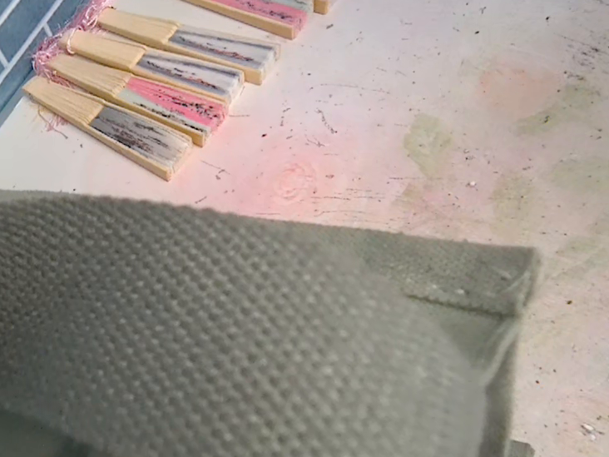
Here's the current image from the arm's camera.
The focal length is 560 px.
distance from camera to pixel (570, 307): 40 centimetres
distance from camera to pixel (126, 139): 49 centimetres
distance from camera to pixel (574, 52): 49 centimetres
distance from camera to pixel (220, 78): 50 centimetres
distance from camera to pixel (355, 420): 7 centimetres
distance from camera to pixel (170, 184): 47 centimetres
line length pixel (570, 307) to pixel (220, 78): 29 centimetres
